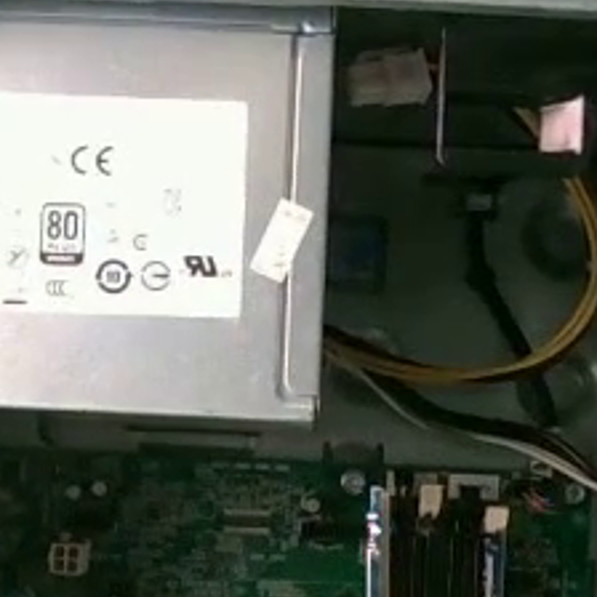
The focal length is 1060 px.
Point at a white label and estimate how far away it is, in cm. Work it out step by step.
Position in the image: (19, 203)
Edges: (25, 309), (33, 93)
Apparent span = sqrt((33 - 25)^2 + (309 - 93)^2) = 216 px
True span: about 4.2 cm
Depth = focal length * true span / apparent span = 1060 * 4.2 / 216 = 20.6 cm
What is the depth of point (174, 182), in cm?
20.6
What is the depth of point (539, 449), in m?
0.34
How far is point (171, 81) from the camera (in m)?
0.21
